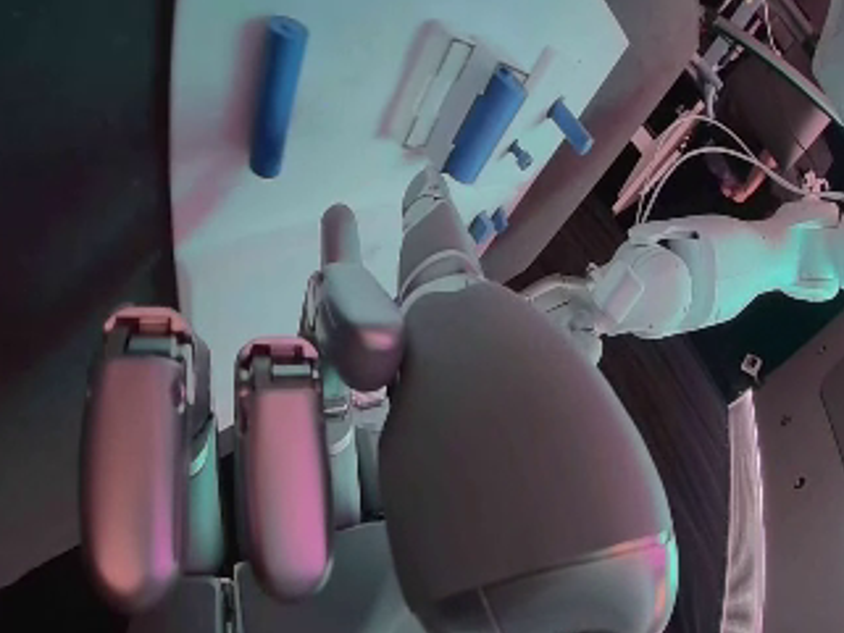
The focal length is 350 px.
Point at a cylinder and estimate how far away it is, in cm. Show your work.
Location: (277, 93)
Opposite edges: (264, 177), (289, 16)
Span in the image = sqrt((289 - 264)**2 + (177 - 16)**2) = 163 px
Actual span ~ 4.9 cm
Distance from the camera = focal length * actual span / span in the image = 350 * 4.9 / 163 = 10.5 cm
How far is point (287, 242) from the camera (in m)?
0.192
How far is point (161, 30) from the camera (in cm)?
7.7
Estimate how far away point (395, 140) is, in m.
0.188
